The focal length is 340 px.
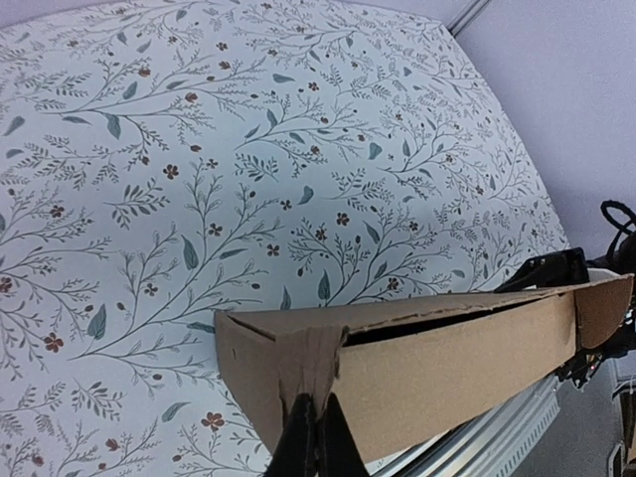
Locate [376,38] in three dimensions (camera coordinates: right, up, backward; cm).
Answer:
(11.5, 36.6, -55.7)

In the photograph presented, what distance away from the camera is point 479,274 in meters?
0.45

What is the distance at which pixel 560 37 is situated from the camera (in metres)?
0.53

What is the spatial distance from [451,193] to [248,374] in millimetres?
414

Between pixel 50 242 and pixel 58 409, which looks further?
pixel 50 242

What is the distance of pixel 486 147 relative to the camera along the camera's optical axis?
1.877 feet

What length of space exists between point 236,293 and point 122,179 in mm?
165

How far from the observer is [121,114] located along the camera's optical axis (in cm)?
32.6

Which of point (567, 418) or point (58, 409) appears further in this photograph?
point (567, 418)

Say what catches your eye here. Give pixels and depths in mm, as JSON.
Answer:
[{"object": "paper box", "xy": [448, 368], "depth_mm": 150}]

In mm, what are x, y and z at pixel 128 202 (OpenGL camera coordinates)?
(-185, 31, -302)

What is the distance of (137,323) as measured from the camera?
0.887 ft

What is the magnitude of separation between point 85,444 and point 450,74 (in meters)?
0.82

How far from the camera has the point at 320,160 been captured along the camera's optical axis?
406 millimetres

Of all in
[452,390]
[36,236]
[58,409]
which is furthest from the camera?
[36,236]

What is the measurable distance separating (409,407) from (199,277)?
0.23 meters

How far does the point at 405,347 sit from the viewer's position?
141 mm

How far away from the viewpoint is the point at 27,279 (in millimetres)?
237
